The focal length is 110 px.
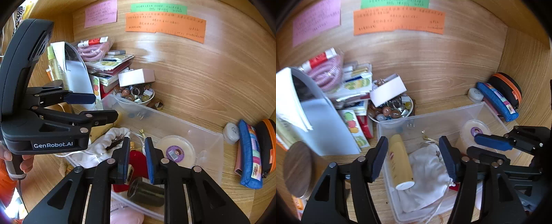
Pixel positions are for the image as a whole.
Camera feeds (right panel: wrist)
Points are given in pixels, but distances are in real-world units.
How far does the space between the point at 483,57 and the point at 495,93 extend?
135 mm

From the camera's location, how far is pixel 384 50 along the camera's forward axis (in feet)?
0.663

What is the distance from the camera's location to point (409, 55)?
0.749 feet

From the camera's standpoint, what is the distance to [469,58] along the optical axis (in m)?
0.276

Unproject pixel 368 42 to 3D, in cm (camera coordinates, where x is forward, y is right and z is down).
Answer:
(17.6, -9.6, -14.9)

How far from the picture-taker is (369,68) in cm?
18.1

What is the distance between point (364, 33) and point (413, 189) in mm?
300

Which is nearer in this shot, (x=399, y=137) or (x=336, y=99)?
(x=336, y=99)

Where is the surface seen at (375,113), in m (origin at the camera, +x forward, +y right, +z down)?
(0.211, -0.081, 0.002)

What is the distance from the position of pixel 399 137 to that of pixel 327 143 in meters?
0.156

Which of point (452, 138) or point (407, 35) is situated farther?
point (452, 138)

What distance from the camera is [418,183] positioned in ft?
0.431

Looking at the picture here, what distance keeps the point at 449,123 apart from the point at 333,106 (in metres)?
0.226

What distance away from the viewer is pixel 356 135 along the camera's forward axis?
17.9 cm

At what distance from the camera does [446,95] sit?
355 millimetres

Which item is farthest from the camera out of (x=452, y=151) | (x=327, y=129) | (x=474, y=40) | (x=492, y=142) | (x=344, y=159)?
(x=474, y=40)

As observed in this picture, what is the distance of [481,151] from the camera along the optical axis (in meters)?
0.101
